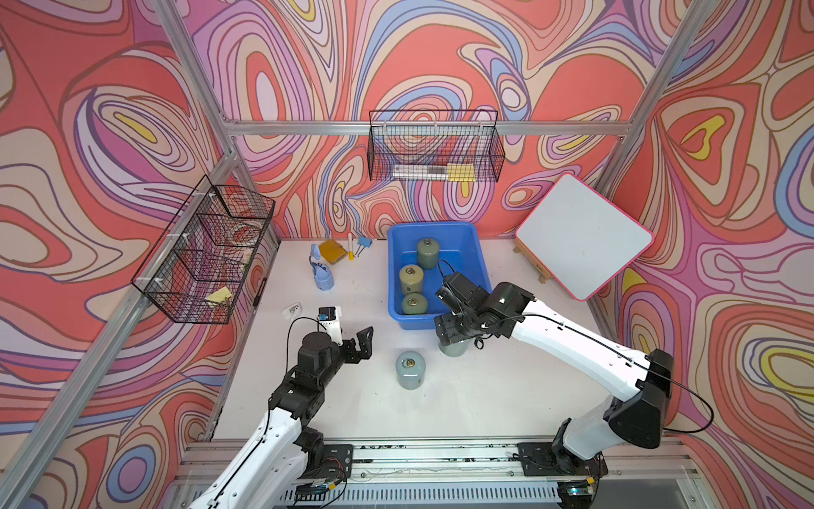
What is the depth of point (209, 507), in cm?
42.5
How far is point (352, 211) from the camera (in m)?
1.17
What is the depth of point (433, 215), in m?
1.19
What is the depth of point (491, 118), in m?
0.92
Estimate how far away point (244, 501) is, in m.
0.45
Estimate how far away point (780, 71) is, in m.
0.56
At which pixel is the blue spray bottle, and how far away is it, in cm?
(322, 277), 102.3 cm
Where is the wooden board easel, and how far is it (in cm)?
(543, 272), 106.7 cm
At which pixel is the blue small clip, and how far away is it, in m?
(363, 242), 1.218 m
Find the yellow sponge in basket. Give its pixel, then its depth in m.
(222, 293), 0.727 m
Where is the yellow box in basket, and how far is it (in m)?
(456, 171), 0.836 m
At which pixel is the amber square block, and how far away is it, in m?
(333, 251), 1.168 m
